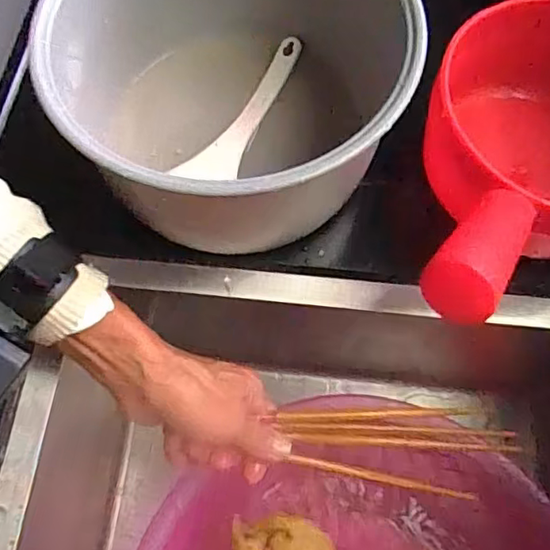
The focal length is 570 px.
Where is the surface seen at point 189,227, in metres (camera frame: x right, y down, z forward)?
(-0.061, -0.035, 0.398)

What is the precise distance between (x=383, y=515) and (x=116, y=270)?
1.092ft

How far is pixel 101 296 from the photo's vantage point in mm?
341

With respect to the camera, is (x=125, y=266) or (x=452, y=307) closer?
(x=452, y=307)

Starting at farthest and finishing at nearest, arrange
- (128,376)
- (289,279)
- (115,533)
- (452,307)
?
(115,533) → (289,279) → (128,376) → (452,307)

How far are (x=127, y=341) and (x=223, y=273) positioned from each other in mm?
101

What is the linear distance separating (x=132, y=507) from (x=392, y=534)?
238mm

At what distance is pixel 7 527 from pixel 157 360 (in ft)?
0.471

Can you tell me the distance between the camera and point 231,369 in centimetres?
38.7

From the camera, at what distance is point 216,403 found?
368mm

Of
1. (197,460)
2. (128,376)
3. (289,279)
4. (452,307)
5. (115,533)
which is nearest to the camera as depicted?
(452,307)

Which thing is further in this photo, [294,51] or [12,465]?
[294,51]

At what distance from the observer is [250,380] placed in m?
0.391

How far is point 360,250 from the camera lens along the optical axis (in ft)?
1.706

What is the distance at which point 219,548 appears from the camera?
0.567 m

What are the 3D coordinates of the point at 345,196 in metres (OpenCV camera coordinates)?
(0.049, -0.058, 0.409)

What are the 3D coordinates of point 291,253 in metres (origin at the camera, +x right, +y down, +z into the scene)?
(0.011, -0.019, 0.427)

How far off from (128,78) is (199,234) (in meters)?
0.177

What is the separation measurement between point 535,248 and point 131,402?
0.292 meters

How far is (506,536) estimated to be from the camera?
1.903ft

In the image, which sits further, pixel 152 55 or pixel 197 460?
pixel 152 55

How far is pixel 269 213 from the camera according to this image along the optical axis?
1.275 ft

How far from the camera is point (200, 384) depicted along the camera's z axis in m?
0.365
